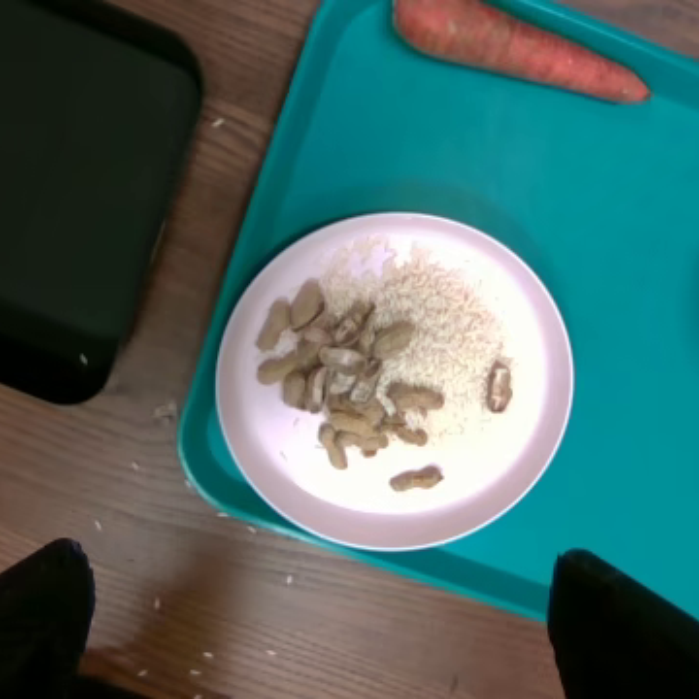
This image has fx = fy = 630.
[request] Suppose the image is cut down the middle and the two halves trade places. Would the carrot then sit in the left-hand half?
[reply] yes
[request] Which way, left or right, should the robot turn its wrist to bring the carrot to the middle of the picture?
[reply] right
